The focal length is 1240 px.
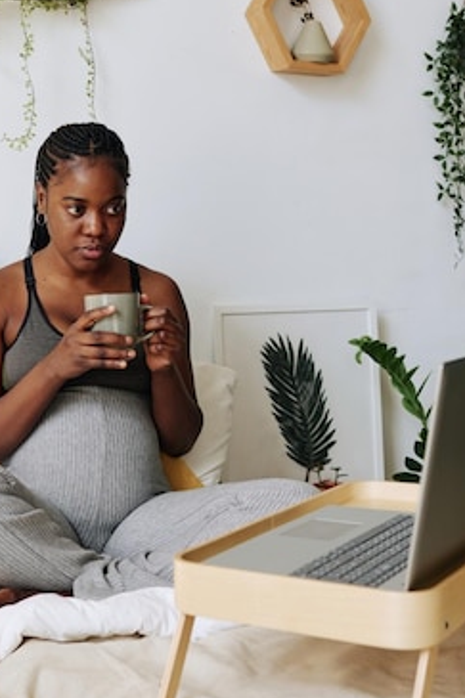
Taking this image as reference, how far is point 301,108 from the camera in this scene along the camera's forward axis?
318 centimetres

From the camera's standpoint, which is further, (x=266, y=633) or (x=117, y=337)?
(x=117, y=337)

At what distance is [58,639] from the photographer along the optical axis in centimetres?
175

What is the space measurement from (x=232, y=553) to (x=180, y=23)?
6.18ft

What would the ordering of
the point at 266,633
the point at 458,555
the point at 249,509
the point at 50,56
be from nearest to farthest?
the point at 458,555 < the point at 266,633 < the point at 249,509 < the point at 50,56

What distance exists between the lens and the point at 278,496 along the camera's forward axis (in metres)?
2.10

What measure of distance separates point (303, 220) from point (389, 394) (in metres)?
0.52

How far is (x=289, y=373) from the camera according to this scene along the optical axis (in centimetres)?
310

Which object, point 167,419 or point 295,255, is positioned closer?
point 167,419

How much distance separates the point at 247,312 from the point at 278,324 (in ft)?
0.30

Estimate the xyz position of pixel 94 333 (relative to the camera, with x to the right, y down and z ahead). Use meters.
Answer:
(-0.23, -0.03, 2.09)

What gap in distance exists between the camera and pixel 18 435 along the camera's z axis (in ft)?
7.27

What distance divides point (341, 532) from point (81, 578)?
0.61 metres

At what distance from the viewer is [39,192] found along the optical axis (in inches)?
95.6

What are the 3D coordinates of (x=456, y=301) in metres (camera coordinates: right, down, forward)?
(0.62, -0.13, 3.43)

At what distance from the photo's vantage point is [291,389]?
3.10 m

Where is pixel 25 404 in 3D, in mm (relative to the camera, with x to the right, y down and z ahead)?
(-366, 98, 2192)

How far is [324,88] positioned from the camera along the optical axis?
3.21 m

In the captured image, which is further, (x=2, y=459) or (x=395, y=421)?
(x=395, y=421)

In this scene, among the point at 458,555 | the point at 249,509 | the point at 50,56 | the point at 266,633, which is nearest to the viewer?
the point at 458,555

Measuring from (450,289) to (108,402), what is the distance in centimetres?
141

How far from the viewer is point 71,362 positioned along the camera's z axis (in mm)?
2127

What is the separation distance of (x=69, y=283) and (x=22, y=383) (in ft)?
0.88
